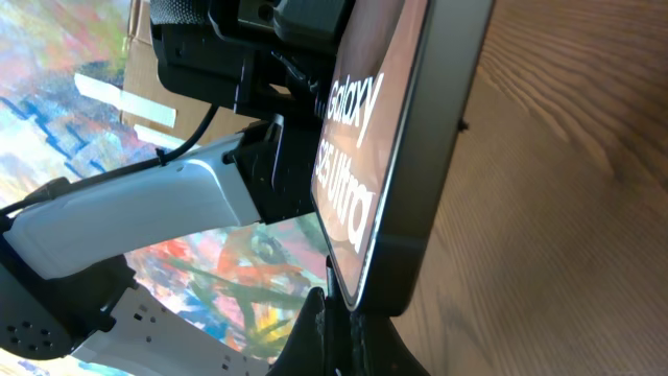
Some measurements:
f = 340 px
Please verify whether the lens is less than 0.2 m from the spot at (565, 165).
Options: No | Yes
No
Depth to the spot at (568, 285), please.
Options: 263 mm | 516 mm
263 mm
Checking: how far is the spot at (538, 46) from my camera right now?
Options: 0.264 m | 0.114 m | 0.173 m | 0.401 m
0.401 m
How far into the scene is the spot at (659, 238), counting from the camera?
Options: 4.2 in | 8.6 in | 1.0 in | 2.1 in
8.6 in
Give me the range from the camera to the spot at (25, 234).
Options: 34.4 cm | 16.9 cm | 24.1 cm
24.1 cm
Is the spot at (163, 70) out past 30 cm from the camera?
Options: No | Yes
No
